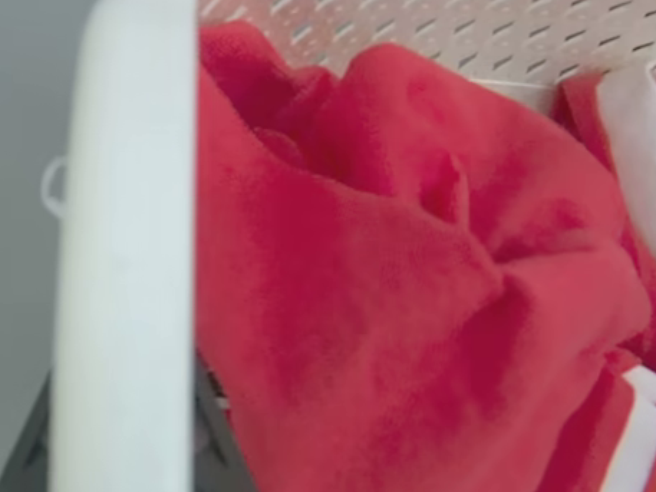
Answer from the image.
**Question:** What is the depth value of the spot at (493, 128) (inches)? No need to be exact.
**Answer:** approximately 7in

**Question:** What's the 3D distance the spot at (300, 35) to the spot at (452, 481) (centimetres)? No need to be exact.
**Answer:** approximately 12cm

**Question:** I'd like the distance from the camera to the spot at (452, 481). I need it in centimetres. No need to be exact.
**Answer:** approximately 12cm

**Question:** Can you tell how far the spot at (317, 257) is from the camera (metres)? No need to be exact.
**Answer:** approximately 0.12m

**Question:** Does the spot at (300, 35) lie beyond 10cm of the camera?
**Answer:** yes

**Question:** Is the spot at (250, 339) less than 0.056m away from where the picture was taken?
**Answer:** no

